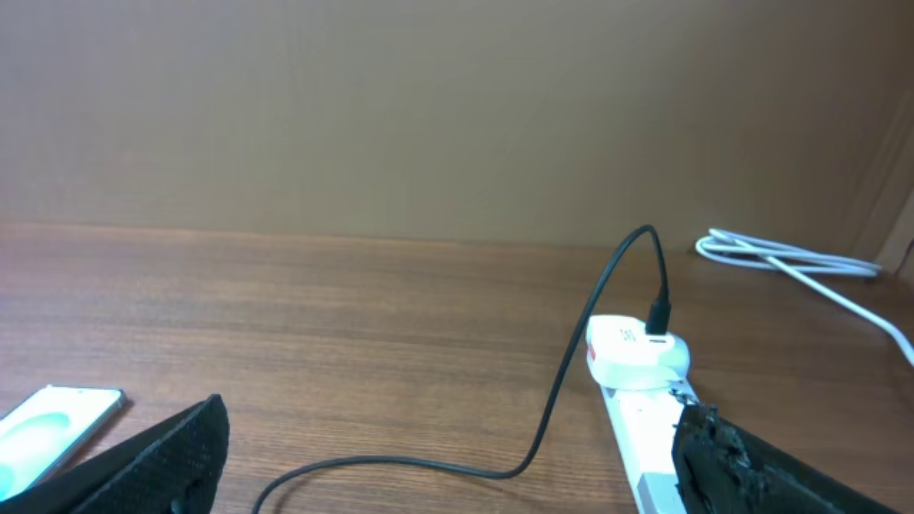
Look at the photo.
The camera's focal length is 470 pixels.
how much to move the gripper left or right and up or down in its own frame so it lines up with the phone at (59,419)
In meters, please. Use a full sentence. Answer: To center the phone at (59,419) on the tool axis, the gripper moves 0.28 meters left and 0.17 meters down.
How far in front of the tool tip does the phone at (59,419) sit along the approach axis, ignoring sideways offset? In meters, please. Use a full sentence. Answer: In the pointing direction, the distance still to close between the jaws and the phone at (59,419) is 0.17 meters.
